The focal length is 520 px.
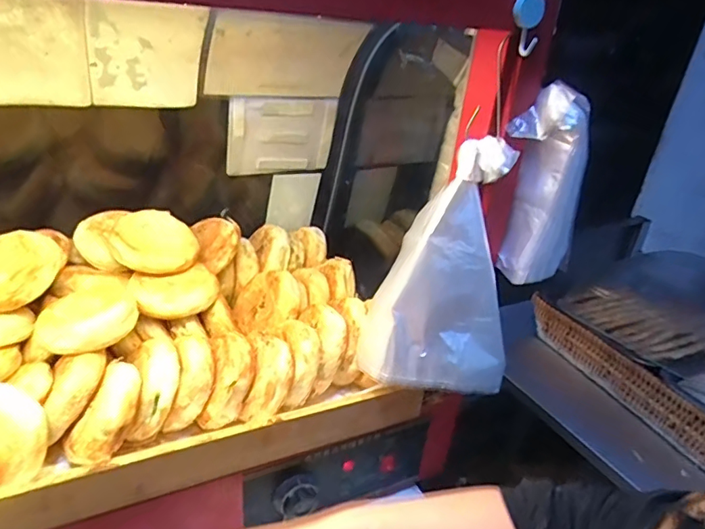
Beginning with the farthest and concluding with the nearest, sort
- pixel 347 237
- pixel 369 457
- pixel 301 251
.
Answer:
pixel 347 237 > pixel 301 251 > pixel 369 457

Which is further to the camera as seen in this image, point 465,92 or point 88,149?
point 88,149

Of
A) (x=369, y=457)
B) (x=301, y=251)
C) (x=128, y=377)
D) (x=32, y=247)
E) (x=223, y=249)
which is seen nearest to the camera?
(x=128, y=377)

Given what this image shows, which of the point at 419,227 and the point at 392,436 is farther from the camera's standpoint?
the point at 392,436

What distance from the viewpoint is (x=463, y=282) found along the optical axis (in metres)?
0.54

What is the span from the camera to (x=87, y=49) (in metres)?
0.58

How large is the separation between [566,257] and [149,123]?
653 mm

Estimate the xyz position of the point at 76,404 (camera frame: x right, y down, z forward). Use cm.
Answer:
(-26.7, 13.5, 50.5)

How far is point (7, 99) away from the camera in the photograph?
0.59m

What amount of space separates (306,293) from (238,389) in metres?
0.20

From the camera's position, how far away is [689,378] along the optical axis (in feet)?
3.11

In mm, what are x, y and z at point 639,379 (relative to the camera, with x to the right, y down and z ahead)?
(541, 218, 988)

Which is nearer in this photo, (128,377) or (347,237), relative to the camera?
(128,377)

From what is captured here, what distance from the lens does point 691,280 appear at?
114.2 cm

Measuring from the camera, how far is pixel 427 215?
0.54 meters

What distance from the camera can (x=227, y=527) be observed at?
1.903 ft

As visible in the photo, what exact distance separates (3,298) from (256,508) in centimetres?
35.3

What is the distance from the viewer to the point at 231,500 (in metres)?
0.58

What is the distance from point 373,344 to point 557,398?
632 mm

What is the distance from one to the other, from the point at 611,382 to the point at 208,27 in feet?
3.18

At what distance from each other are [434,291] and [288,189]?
15.55 inches

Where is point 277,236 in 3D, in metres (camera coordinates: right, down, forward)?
(-0.114, -0.043, 0.797)

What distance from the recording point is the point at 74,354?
0.53 m
